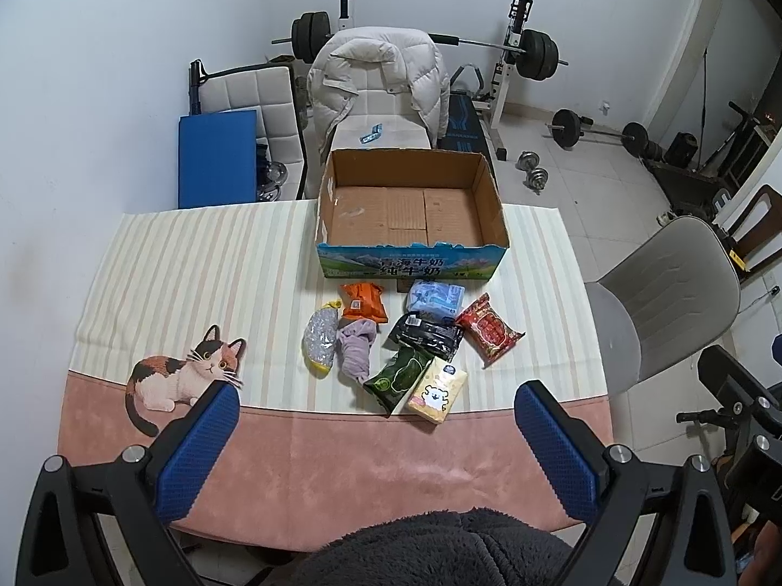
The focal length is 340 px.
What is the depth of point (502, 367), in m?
0.55
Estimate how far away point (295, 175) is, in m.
1.21
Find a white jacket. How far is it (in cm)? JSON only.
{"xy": [395, 74], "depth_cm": 121.5}
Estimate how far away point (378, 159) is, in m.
0.67
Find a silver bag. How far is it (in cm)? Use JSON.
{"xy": [320, 340], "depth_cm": 54.2}
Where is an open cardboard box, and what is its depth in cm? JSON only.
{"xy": [410, 212], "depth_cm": 70.8}
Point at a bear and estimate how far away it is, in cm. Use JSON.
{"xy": [437, 390], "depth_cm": 48.8}
